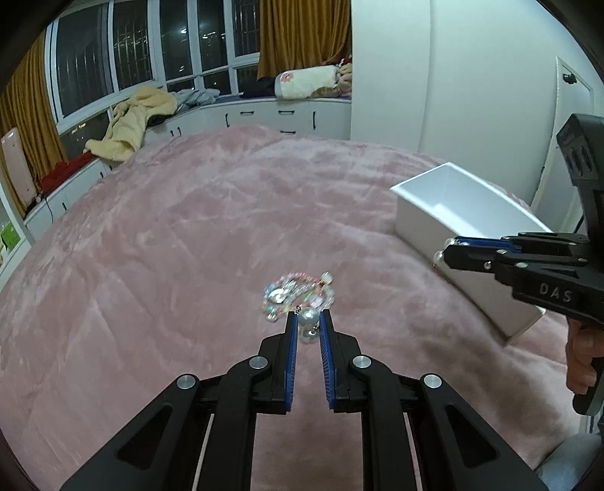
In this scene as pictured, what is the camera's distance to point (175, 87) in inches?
68.74

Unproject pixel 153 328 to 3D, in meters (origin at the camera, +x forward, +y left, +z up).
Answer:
(0.264, 0.211, -0.096)

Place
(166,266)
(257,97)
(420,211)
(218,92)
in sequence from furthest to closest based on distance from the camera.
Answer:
(218,92) > (257,97) > (166,266) > (420,211)

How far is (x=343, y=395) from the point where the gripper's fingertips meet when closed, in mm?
68

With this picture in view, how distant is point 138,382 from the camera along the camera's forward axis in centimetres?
21.0

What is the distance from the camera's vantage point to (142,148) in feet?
2.874

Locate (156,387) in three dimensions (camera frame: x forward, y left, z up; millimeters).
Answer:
(211, 182, -157)

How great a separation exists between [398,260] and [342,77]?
146.2 centimetres

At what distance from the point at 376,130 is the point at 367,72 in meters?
0.330

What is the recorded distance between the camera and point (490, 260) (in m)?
0.113

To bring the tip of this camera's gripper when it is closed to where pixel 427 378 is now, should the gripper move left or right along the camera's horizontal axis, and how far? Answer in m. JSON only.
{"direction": "right", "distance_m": 0.043}

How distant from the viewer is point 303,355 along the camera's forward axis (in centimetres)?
25.4

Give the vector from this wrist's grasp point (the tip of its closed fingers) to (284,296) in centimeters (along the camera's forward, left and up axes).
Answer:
(17.8, 2.6, -1.4)

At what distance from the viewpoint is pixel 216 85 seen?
196.5 centimetres

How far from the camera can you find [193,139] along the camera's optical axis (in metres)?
0.741

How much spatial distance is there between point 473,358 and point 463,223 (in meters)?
0.288

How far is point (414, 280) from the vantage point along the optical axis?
312mm

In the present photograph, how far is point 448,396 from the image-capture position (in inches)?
2.08

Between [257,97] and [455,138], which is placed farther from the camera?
[257,97]

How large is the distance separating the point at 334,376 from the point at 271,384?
0.87 inches

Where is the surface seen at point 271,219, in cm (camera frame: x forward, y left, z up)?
(41.5, 5.8, 7.5)

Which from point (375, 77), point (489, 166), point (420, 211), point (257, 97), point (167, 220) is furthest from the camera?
point (257, 97)

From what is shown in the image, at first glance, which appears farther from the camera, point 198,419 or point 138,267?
point 138,267

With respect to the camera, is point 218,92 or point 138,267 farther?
point 218,92

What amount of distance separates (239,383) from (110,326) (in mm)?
344

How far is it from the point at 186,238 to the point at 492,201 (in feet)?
1.830

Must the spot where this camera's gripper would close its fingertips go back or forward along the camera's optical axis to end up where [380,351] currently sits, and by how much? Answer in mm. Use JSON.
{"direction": "forward", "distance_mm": 115}
